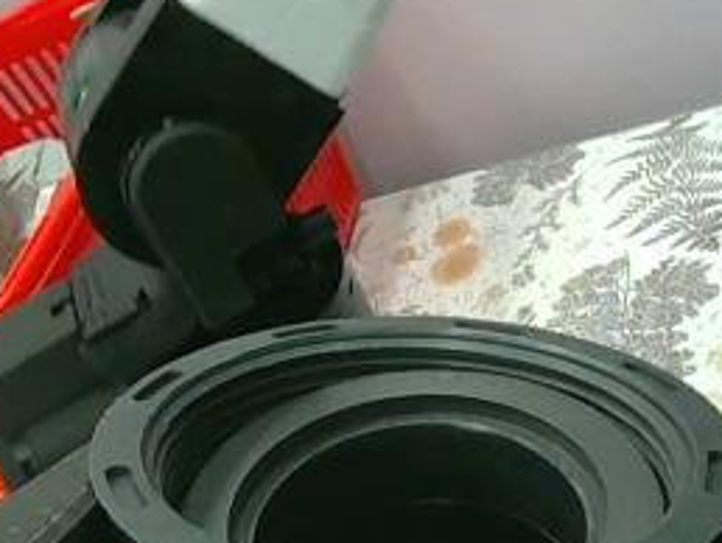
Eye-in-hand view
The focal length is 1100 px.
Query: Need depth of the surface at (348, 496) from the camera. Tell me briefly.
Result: It's about 134 millimetres away.
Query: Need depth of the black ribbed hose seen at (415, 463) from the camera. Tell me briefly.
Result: It's about 136 millimetres away.
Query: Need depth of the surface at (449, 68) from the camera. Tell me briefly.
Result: It's about 849 millimetres away.
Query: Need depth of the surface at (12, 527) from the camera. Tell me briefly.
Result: It's about 102 millimetres away.
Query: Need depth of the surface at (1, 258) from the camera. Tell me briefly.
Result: It's about 768 millimetres away.
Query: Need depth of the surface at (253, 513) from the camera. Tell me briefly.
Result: It's about 122 millimetres away.
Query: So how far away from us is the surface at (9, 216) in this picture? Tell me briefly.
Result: Close to 772 millimetres.
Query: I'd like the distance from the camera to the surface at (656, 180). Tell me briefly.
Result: Close to 727 millimetres.
